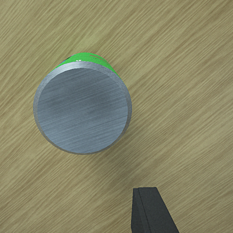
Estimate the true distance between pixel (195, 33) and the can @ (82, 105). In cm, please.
17.7

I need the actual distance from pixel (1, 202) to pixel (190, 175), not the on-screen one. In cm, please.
28.4

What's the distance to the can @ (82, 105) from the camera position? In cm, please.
15.0

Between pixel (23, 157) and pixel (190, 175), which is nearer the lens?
pixel (23, 157)

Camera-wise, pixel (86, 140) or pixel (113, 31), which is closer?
pixel (86, 140)

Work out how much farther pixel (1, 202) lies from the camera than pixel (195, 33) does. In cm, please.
4.9

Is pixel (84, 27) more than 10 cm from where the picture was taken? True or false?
true

